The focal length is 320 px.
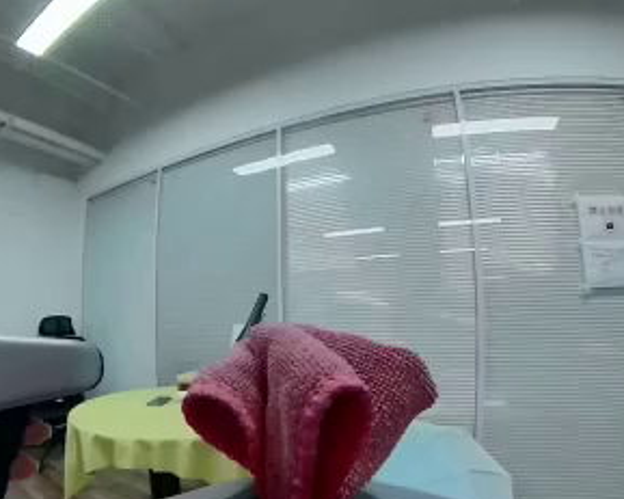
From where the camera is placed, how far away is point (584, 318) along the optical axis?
1392 mm

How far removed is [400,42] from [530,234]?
1478 millimetres

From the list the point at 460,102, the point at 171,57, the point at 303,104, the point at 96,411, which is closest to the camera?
the point at 96,411

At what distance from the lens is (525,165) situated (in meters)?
1.643

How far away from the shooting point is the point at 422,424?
4.475ft

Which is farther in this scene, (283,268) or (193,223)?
(193,223)

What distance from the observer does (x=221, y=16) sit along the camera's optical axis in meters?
2.591

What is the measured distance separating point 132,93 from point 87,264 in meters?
1.806

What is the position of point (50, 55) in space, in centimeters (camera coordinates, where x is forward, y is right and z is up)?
(230.4, -227.0, 183.3)

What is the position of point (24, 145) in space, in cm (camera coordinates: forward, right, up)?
(272.4, -292.7, 119.4)

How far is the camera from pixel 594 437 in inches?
48.18

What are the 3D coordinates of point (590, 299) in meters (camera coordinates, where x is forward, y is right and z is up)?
(1.396, 1.449, -0.202)

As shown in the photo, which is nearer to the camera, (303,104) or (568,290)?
(568,290)

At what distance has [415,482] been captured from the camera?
1.011 metres

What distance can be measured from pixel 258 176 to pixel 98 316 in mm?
2070

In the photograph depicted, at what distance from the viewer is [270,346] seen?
0.101 m

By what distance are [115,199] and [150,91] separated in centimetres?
110.8

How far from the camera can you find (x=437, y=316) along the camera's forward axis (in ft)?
5.481

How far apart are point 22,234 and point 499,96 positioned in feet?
13.289

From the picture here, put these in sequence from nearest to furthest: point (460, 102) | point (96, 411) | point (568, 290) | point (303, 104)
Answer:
point (96, 411) < point (568, 290) < point (460, 102) < point (303, 104)

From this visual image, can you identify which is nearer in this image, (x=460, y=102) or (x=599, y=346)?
(x=599, y=346)

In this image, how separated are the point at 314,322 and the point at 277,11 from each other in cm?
250.9

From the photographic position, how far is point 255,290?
208.9cm
